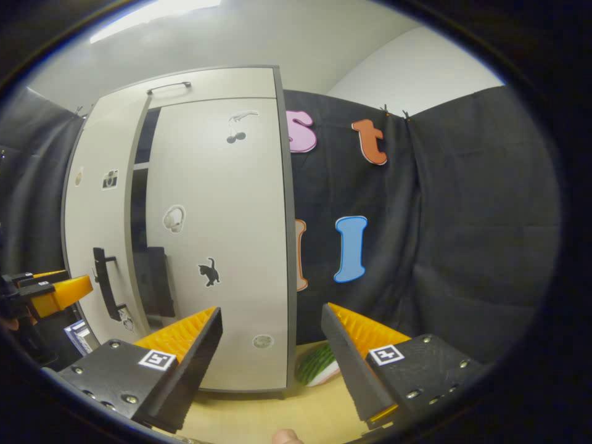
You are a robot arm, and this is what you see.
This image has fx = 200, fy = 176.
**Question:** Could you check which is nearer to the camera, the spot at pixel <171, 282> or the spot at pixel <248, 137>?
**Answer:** spot at pixel <171, 282>

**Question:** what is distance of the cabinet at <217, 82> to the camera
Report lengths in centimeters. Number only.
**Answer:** 32.1

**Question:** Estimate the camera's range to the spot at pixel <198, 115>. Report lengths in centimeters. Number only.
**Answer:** 30.7

